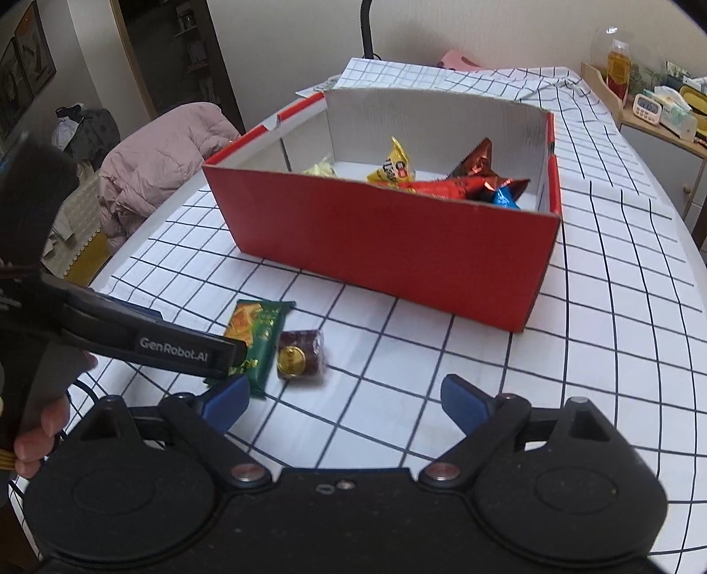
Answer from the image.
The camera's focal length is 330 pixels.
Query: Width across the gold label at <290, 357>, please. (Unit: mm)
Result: roughly 20 millimetres
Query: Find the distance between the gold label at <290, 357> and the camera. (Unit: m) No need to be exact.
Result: roughly 0.21 metres
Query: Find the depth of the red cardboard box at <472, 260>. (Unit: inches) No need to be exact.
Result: roughly 7 inches
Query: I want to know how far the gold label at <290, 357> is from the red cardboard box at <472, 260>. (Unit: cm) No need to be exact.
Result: roughly 13 centimetres
